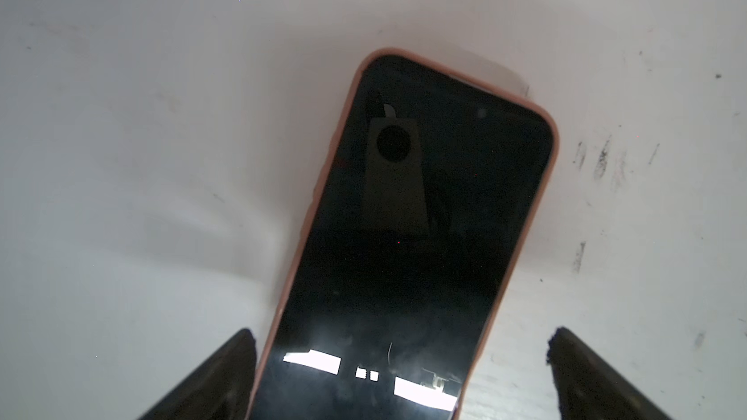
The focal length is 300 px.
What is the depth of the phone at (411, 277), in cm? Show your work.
True size: about 7.4 cm
Edge pixels: (301, 239), (497, 307)
Size in pixels = sqrt((497 - 301)^2 + (307 - 239)^2) = 207 px
Depth = focal length * true size / size in pixels = 300 * 7.4 / 207 = 10.7 cm
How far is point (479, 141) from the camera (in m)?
0.104
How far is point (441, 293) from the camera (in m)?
0.108
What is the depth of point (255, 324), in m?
0.115
